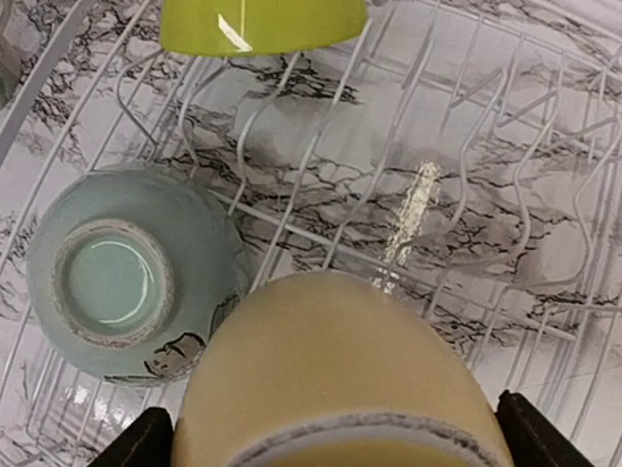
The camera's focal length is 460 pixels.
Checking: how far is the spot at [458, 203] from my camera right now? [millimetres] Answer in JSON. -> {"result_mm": 257}
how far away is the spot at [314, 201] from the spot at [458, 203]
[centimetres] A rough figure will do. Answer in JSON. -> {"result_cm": 8}
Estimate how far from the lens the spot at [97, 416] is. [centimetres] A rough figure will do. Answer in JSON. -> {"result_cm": 25}
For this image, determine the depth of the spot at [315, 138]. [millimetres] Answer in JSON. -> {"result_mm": 275}
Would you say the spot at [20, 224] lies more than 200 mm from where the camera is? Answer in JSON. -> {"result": true}
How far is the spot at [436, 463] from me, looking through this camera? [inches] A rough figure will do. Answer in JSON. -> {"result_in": 3}
